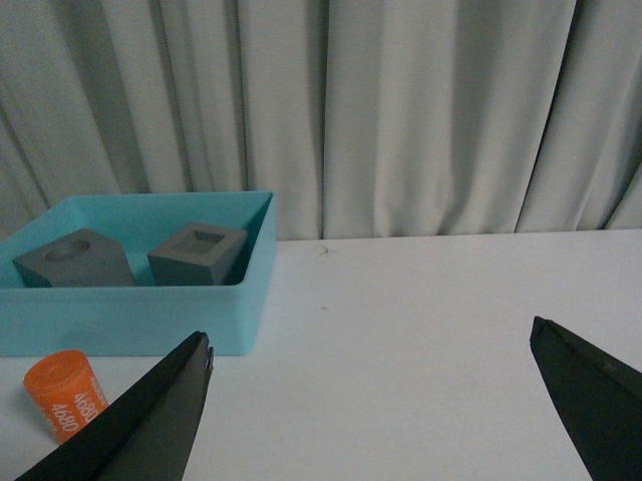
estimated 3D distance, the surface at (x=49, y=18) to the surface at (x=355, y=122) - 40cm.
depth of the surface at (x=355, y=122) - 55cm.
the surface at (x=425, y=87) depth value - 55cm.
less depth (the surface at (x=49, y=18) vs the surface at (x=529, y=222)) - The surface at (x=49, y=18).
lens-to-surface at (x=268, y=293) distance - 55cm.
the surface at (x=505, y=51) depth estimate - 51cm.
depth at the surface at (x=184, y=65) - 51cm.
